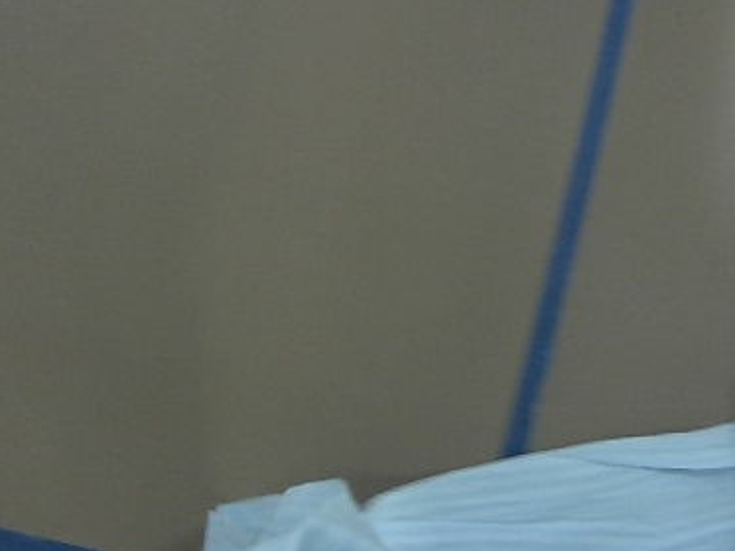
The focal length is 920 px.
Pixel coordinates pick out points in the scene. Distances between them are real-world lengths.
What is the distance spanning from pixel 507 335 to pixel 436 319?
0.029 m

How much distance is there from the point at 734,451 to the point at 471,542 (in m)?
0.110

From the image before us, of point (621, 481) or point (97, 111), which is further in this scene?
point (97, 111)

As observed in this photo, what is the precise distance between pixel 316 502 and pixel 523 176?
0.155 m

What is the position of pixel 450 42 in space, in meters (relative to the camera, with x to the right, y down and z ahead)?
(0.035, -0.098, 0.390)

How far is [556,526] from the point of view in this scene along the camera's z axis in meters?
0.338

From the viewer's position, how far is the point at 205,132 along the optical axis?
378mm

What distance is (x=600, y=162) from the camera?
37.8 cm

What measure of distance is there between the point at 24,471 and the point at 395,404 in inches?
5.48

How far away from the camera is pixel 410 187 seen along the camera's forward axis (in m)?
0.373

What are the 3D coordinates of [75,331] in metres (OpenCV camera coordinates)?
(-0.111, 0.022, 0.359)

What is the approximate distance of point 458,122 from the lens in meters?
0.380

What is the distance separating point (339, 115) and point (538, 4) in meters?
0.100

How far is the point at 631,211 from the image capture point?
373 millimetres

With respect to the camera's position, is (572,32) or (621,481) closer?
(621,481)

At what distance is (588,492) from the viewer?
341mm

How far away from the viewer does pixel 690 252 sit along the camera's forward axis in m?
0.369

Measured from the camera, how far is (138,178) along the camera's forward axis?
1.226 feet

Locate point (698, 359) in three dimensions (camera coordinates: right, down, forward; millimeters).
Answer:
(133, 34, 359)

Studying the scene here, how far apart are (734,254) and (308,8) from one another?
0.204 m
